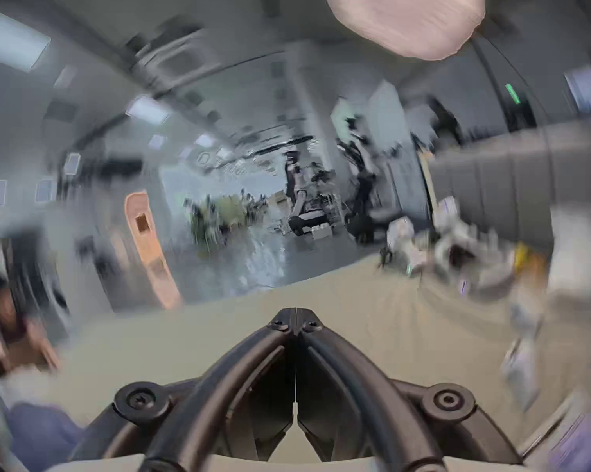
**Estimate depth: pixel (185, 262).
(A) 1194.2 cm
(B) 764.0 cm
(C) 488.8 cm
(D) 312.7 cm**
C

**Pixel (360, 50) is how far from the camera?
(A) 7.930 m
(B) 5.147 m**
B

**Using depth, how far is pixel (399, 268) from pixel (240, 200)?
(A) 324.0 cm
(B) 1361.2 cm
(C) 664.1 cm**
C

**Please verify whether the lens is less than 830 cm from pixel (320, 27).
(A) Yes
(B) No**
A

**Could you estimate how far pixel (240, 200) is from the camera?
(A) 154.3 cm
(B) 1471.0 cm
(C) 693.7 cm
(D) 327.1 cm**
C

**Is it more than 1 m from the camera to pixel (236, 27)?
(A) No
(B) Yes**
B

